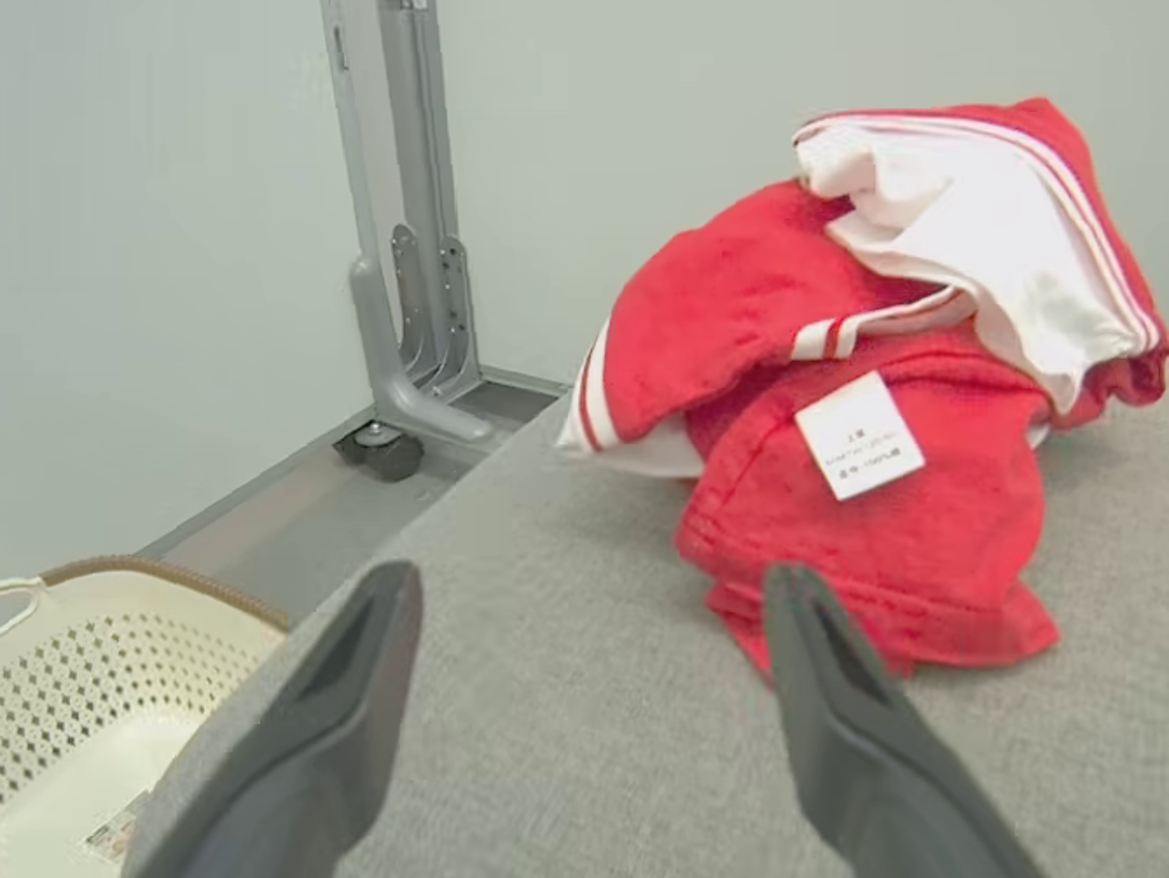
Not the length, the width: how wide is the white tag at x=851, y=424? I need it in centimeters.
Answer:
2.6cm
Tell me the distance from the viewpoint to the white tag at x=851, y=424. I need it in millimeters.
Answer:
237mm
